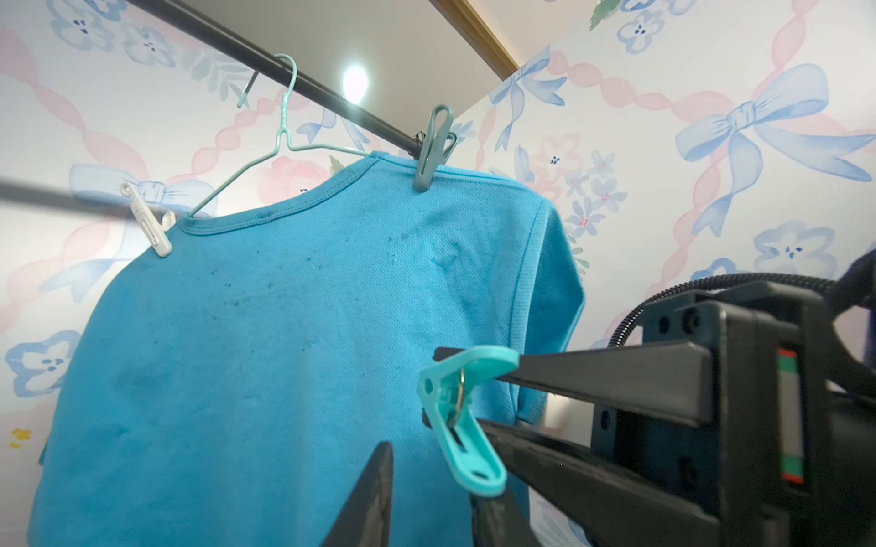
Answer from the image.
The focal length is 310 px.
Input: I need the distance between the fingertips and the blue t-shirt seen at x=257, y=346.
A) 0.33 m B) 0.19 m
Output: B
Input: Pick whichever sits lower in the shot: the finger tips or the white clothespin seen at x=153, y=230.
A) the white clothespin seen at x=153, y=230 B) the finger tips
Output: B
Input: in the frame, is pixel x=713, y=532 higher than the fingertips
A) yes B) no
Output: B
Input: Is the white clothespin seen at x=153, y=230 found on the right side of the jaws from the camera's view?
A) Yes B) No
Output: B
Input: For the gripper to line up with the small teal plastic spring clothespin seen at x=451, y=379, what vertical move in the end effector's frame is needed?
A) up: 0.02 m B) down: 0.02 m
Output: A
